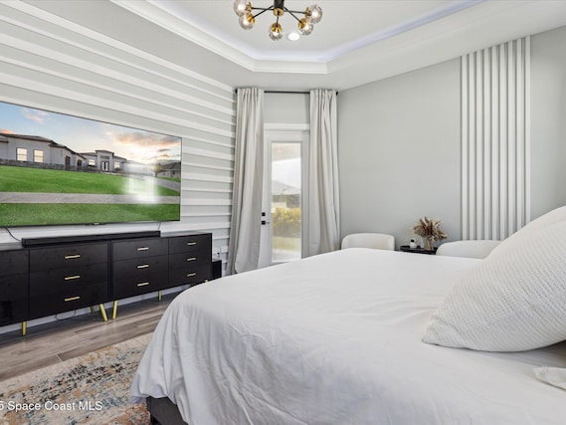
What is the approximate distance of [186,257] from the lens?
342 cm

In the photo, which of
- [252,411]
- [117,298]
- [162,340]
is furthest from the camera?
[117,298]

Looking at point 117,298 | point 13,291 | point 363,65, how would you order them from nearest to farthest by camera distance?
point 13,291 → point 117,298 → point 363,65

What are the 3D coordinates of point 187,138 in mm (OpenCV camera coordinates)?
(-1180, -911, 3867)

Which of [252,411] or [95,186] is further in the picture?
[95,186]

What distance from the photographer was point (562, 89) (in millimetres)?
2897

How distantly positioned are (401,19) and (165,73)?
2.62 m

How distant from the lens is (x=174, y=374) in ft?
4.00

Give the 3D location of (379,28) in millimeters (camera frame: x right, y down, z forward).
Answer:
(1038, -1982, 3351)

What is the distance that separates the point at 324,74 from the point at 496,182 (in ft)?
7.60

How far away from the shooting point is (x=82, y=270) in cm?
262

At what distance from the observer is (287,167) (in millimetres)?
4585

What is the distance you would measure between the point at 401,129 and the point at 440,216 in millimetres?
1180

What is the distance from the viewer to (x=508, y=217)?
316cm

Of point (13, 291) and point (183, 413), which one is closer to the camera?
point (183, 413)

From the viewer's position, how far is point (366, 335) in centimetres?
89

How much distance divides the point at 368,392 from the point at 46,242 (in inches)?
106

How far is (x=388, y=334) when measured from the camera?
891 millimetres

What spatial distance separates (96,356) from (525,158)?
4.09 m

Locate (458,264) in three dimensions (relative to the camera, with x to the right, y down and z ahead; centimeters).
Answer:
(109, 32, 194)

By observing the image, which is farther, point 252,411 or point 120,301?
point 120,301

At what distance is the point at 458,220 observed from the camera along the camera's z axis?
3.50 metres

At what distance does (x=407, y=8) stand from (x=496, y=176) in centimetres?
191
